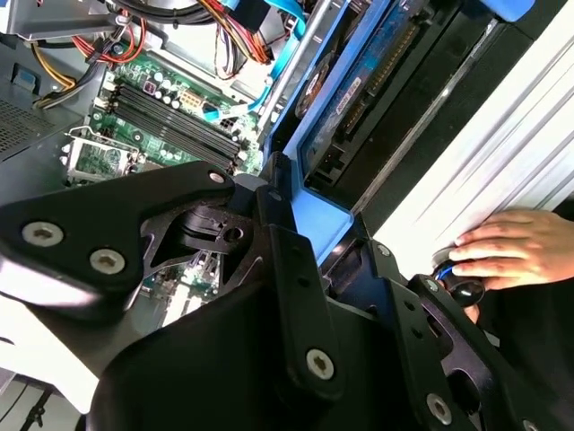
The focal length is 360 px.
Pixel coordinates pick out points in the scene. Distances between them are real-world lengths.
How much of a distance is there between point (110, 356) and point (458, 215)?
0.447 meters

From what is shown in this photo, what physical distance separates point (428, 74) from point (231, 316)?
0.363ft

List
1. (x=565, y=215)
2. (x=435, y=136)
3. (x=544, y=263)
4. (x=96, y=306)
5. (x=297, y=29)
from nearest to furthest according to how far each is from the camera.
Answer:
(x=96, y=306)
(x=435, y=136)
(x=297, y=29)
(x=544, y=263)
(x=565, y=215)

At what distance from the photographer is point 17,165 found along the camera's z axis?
291 millimetres

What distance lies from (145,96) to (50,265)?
330 mm

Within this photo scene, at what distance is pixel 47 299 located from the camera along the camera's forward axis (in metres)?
0.062

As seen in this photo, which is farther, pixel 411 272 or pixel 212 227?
pixel 411 272

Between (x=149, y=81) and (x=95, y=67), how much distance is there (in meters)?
0.049

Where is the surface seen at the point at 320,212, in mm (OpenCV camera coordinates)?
(14, -1, 140)

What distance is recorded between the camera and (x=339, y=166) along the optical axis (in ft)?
0.475

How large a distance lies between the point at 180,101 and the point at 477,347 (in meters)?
0.333

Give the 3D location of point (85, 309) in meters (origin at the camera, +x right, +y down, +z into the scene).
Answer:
(-0.036, 0.017, 0.063)

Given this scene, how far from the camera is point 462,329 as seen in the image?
0.338ft

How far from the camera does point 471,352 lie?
0.097 metres

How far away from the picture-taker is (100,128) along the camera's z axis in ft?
1.219

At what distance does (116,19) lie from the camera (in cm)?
29.0

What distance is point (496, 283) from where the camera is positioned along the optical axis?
429mm

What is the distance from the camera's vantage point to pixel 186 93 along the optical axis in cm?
34.3

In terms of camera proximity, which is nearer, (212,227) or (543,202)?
(212,227)

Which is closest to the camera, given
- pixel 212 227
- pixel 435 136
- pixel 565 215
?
pixel 212 227

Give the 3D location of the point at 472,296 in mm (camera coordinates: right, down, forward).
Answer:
(231, 103, 436)

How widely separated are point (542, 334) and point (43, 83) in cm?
75.4

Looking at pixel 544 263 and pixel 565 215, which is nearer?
pixel 544 263
